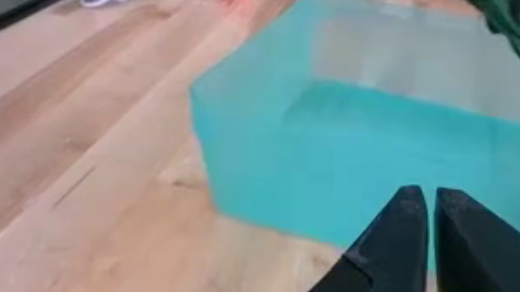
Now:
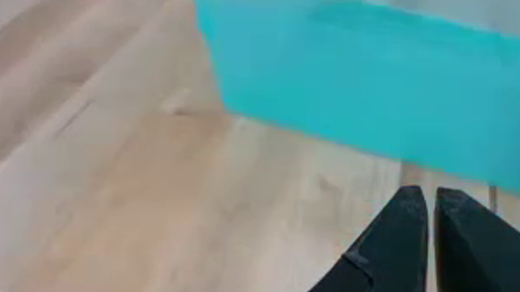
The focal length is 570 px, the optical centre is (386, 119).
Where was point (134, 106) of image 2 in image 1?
[134, 176]
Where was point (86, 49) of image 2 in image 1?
[89, 116]
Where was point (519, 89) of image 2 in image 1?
[507, 174]
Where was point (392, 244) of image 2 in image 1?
on the gripper
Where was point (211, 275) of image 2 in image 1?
out of view
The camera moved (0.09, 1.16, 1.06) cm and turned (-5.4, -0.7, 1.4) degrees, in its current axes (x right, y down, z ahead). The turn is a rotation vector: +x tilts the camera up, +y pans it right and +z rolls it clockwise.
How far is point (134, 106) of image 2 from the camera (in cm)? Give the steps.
Same point in image 1: (134, 176)
Lens distortion: small
Corrected for the turn = (134, 176) rotated by (5.4, 0.7, -1.4) degrees = (144, 128)
Disparity in y = 128 - 106 = 22 px
Pixels from centre = 128 - 119 = 9 px
Depth = (focal length * move down - pixels from centre * move ahead) / disparity = (570 * 1.16 - 9 * 1.06) / 22 = (661.2 - 9.54) / 22 = 651.66 / 22 = 29.6 cm
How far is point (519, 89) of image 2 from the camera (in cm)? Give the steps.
Same point in image 1: (507, 174)
Lens distortion: small
Corrected for the turn = (507, 174) rotated by (5.4, 0.7, -1.4) degrees = (514, 117)
Disparity in y = 117 - 89 = 28 px
Pixels from centre = 117 - 119 = -2 px
Depth = (focal length * move down - pixels from centre * move ahead) / disparity = (570 * 1.16 - (-2) * 1.06) / 28 = (661.2 - (-2.12)) / 28 = 663.32 / 28 = 23.7 cm
